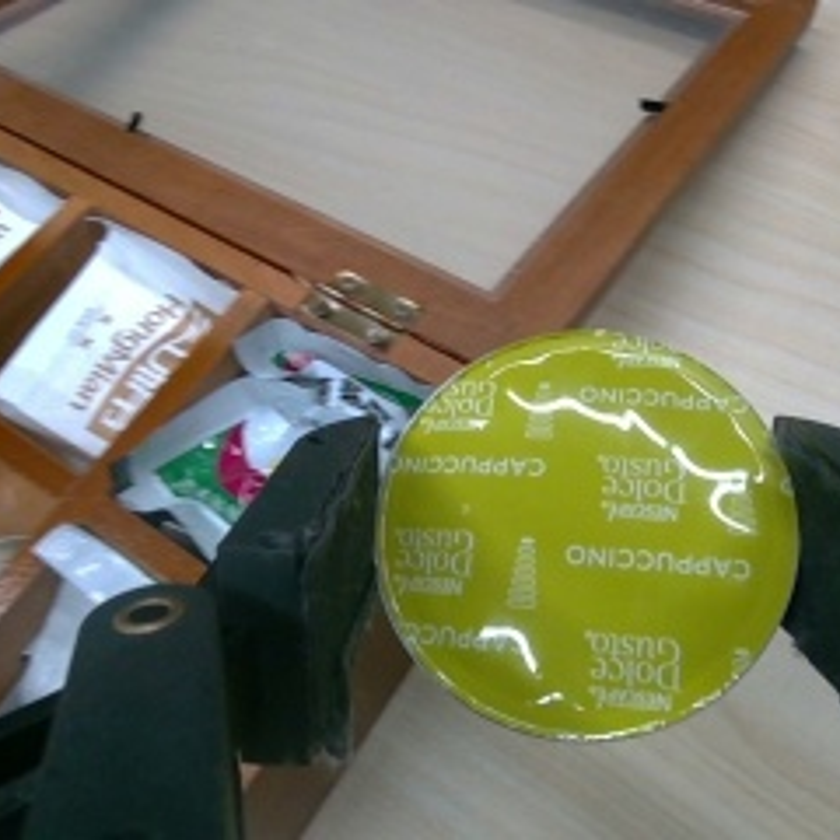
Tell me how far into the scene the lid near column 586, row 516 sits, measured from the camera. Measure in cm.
I'd say 8.1 cm.
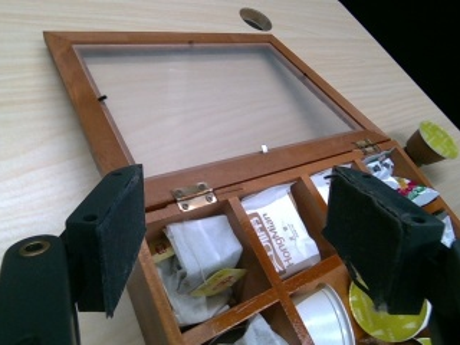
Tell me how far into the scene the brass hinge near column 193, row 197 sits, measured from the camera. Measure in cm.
I'd say 18.1 cm.
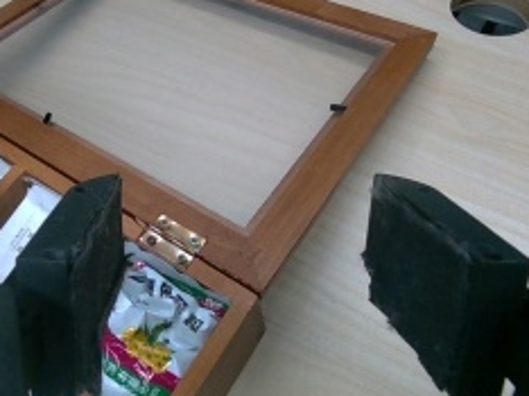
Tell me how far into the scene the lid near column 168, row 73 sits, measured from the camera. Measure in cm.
I'd say 32.1 cm.
